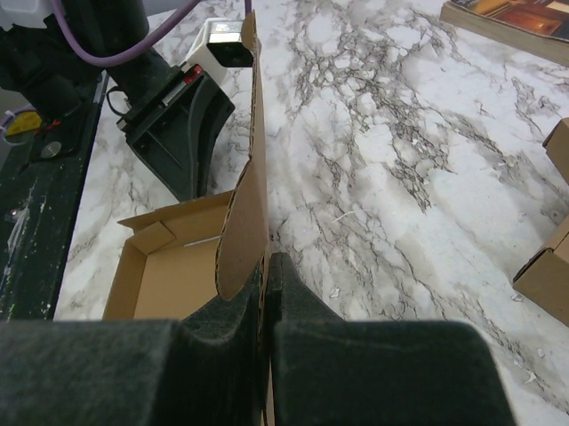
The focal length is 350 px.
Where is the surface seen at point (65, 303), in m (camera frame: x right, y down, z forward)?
(-0.222, 0.089, 0.349)

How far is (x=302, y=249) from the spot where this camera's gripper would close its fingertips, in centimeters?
18.6

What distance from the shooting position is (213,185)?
396 millimetres

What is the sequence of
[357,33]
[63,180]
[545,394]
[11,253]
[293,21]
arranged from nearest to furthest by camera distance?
1. [545,394]
2. [11,253]
3. [63,180]
4. [357,33]
5. [293,21]

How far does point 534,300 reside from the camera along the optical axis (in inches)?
10.60

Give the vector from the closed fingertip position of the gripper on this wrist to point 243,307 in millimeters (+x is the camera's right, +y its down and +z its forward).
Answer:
(-4, 5, -63)

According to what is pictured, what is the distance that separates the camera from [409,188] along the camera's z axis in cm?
34.8

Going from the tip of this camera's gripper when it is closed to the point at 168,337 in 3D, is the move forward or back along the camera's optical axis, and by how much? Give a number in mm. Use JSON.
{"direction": "back", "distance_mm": 116}

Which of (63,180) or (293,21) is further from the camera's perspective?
(293,21)

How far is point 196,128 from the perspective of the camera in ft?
1.077

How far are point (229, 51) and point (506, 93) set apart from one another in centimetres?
31.1

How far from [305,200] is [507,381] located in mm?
225

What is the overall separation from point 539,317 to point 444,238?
0.091m

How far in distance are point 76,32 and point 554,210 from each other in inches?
18.55

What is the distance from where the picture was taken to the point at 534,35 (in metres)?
0.410

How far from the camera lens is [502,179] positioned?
0.335 metres

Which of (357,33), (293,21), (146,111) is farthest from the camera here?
(293,21)

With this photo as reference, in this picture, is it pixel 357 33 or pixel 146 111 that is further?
pixel 357 33

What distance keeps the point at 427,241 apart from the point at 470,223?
0.044m

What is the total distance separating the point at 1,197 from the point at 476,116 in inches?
23.20

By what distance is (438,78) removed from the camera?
1.399 feet

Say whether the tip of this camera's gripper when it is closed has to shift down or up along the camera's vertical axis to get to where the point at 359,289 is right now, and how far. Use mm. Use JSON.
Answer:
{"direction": "down", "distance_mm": 47}

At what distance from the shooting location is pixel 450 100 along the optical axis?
1.321 ft

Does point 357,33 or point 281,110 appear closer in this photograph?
point 281,110

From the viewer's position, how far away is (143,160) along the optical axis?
0.329 metres

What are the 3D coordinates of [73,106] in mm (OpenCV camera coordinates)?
(-311, -159, 506)

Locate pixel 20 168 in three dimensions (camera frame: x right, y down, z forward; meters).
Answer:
(-0.363, -0.064, 0.474)
